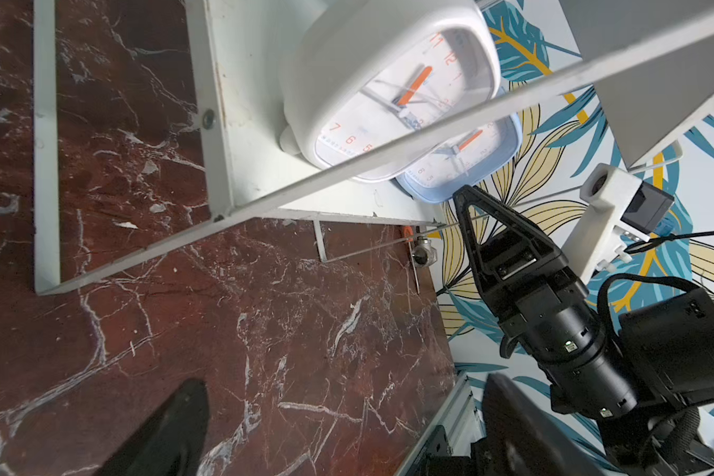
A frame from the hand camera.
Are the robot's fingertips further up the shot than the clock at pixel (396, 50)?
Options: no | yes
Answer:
no
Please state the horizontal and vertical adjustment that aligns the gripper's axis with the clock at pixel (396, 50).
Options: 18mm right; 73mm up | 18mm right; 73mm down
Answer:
18mm right; 73mm up
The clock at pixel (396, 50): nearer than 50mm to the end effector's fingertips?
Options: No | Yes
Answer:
No
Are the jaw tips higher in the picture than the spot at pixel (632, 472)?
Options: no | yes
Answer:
yes
